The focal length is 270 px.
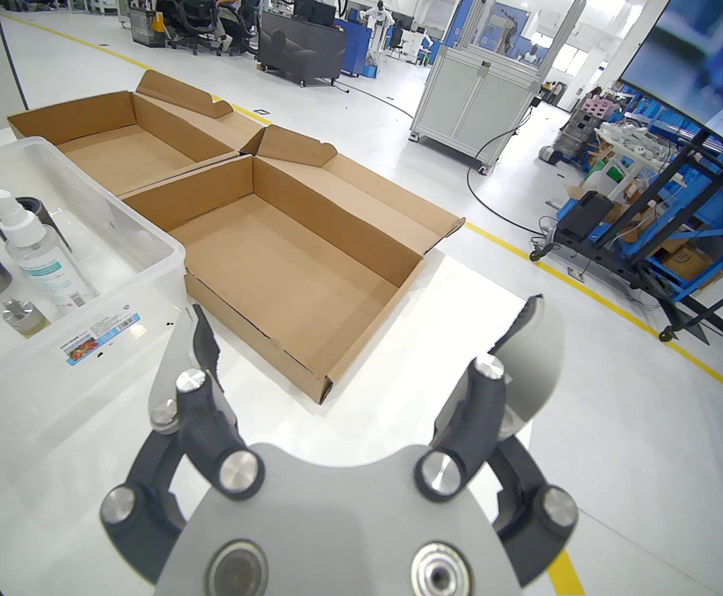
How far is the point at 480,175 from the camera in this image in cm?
261.1

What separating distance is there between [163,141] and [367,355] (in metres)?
0.57

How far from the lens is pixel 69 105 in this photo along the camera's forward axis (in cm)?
42.7

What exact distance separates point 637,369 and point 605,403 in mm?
441

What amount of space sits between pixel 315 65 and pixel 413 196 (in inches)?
145.13

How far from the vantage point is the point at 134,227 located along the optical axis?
0.27 meters

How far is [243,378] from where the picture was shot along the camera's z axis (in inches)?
11.13

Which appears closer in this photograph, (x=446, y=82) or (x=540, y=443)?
(x=540, y=443)

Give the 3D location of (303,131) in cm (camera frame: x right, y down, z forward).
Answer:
(-43.5, -130.6, 226.2)

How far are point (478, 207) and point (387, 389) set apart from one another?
2.18 metres

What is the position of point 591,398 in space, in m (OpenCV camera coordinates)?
(1.056, 0.506, 1.129)

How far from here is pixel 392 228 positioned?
0.42 m

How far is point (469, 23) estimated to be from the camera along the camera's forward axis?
2.19 meters

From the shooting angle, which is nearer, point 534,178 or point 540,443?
point 540,443

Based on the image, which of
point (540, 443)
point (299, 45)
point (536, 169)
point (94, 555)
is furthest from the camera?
point (536, 169)

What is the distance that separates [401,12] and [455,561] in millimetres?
8517

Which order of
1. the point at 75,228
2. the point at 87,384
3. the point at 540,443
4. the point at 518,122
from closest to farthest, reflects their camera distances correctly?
the point at 87,384 < the point at 75,228 < the point at 540,443 < the point at 518,122

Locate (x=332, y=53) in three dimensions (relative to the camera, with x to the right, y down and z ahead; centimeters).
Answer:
(-28.6, -298.8, 334.9)

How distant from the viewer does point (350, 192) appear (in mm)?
518

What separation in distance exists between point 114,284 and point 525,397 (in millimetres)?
413

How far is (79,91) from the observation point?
1.89 metres

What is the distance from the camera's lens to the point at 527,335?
8.4cm

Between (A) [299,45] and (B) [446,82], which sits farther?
(A) [299,45]
